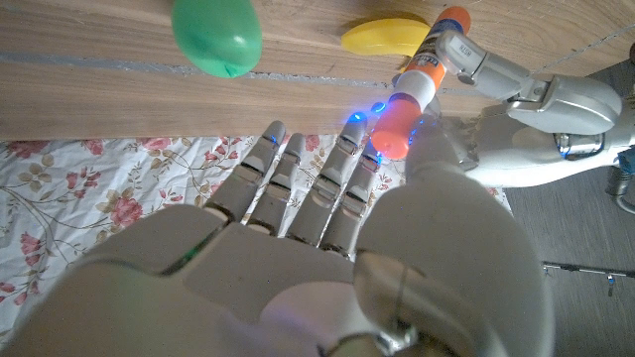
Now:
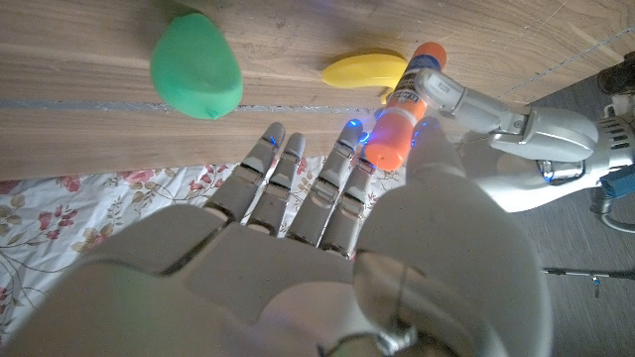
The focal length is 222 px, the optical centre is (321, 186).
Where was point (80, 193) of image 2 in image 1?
[103, 157]
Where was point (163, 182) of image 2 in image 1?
[179, 151]
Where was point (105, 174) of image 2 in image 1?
[125, 139]
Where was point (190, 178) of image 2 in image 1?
[206, 148]
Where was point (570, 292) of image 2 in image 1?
[581, 288]
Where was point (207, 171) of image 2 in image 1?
[222, 142]
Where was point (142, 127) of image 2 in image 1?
[161, 91]
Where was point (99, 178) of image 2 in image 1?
[120, 142]
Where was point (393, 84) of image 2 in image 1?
[413, 52]
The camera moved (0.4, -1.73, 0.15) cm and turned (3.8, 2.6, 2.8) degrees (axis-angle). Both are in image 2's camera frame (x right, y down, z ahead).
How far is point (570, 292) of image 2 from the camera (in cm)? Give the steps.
Match in image 1: (581, 288)
Lens distortion: small, but non-square pixels can throw off triangulation
Depth by eye ≈ 141.2 cm
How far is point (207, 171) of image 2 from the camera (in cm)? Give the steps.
Match in image 1: (222, 142)
Lens distortion: small
With the camera's turn undone = (222, 142) rotated by (-3.8, -2.6, -2.8) degrees = (209, 162)
Parallax in y = 162 - 171 = -9 px, too small to triangulate
Depth by eye ≈ 54.5 cm
